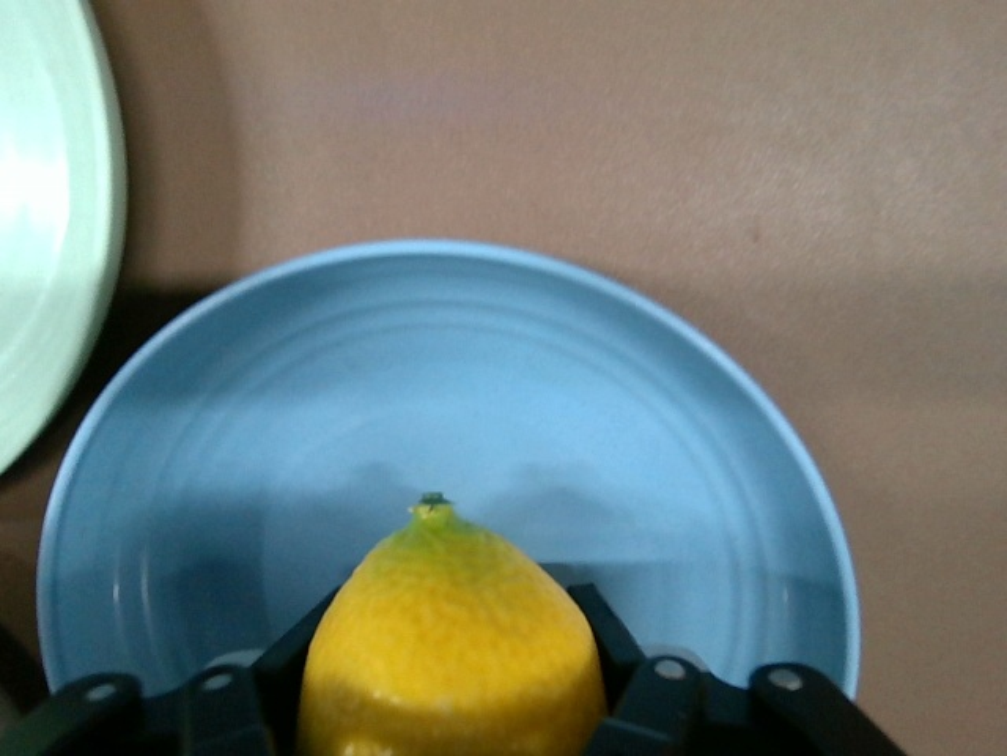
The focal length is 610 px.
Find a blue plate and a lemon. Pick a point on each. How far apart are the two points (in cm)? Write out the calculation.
Blue plate: at (348, 381), depth ~ 15.0 cm
Lemon: at (449, 649), depth ~ 9.8 cm
Gap in the image plane ~ 5.2 cm
Depth gap = 15.0 - 9.8 = 5.2 cm
Straight-line distance = sqrt(gap in the image plane**2 + depth gap**2) = sqrt(5.2**2 + 5.2**2) = 7.4 cm
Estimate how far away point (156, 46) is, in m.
0.15
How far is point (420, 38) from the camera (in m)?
0.14
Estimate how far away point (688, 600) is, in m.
0.16
